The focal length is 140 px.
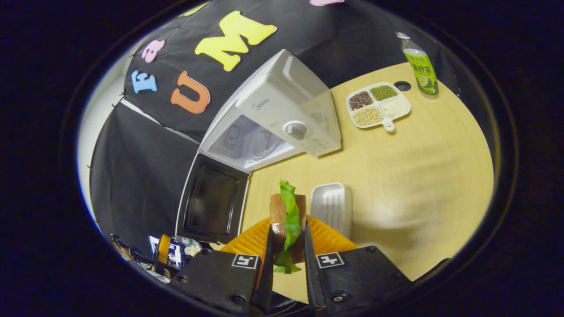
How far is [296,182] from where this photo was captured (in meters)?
0.385

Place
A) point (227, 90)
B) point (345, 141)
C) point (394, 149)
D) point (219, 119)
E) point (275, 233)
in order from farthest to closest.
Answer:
point (227, 90) > point (345, 141) > point (219, 119) > point (394, 149) > point (275, 233)

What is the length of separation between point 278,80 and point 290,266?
25.7 cm

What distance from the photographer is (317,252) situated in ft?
0.244

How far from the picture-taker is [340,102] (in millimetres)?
399

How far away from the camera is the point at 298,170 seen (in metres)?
0.400

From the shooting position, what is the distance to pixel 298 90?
21.7 centimetres

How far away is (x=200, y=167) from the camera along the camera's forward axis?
1.393 ft

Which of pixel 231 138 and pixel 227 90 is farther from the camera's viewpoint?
pixel 227 90

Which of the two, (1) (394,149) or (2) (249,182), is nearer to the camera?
(1) (394,149)

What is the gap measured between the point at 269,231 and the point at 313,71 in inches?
25.72

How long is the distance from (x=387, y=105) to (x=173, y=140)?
136.2 centimetres

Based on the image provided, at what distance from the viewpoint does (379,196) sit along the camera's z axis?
0.219m

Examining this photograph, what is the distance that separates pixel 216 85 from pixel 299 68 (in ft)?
1.814

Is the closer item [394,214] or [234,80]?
[394,214]

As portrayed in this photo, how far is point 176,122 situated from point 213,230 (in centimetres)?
101.3

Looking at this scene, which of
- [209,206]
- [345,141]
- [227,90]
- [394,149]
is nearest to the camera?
[394,149]

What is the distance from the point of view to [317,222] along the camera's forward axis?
12.1 centimetres

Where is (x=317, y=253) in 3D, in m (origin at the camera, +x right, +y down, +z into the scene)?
(0.022, 0.069, 0.073)

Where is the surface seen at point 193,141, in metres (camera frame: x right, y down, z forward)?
(-0.799, -0.206, 1.045)

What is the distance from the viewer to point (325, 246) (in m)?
0.081

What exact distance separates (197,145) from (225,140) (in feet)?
2.492

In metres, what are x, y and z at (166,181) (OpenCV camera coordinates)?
(-0.934, 0.179, 0.818)
